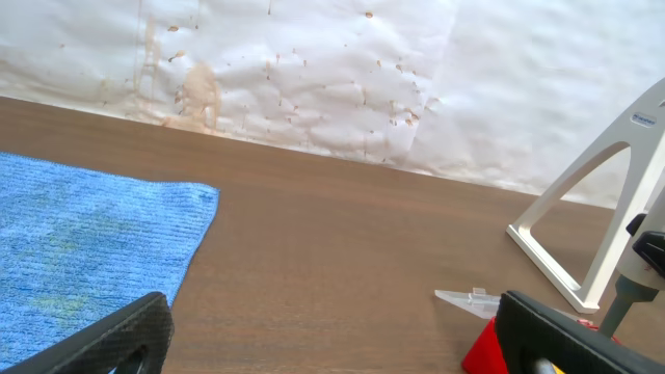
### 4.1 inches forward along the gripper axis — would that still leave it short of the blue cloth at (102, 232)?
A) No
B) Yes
B

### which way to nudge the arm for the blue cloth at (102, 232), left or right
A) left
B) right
A

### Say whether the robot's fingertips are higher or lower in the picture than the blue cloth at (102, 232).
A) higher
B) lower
B

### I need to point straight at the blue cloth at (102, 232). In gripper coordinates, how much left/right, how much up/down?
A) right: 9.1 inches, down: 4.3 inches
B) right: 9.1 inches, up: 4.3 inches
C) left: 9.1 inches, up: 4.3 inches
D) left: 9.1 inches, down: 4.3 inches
D

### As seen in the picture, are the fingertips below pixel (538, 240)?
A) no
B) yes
B

